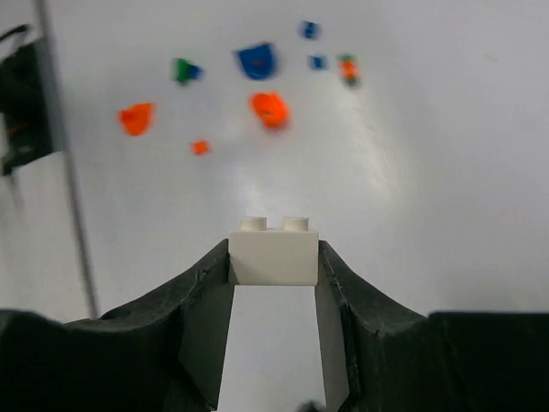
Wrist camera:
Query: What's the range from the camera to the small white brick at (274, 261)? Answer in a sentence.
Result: The distance from the camera to the small white brick at (274, 261) is 12.7 centimeters.
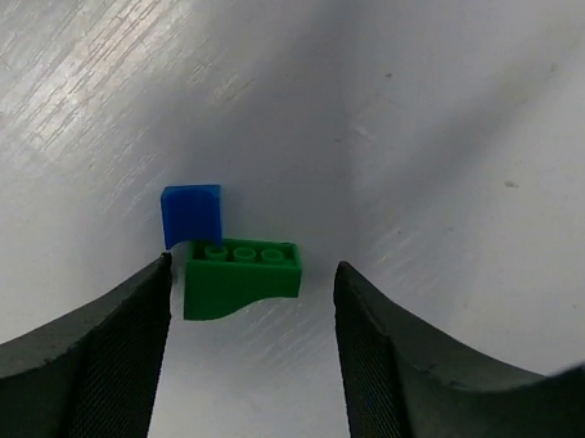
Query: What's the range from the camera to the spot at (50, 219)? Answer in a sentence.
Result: The distance from the camera to the spot at (50, 219) is 14.1 centimeters.
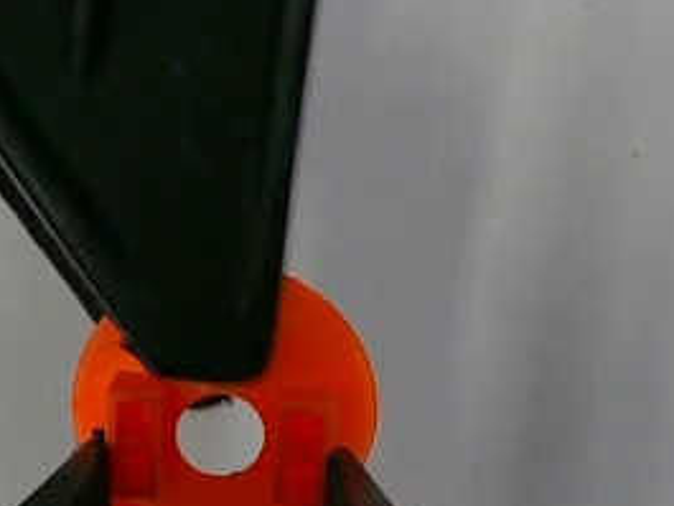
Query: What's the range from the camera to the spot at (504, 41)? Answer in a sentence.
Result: The distance from the camera to the spot at (504, 41) is 33.0 centimeters.
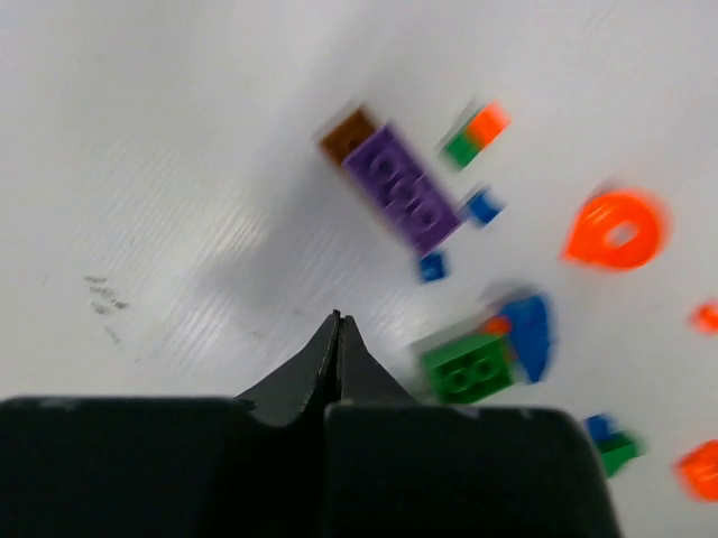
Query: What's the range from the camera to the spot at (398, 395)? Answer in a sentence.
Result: The distance from the camera to the spot at (398, 395) is 8.6 centimeters.
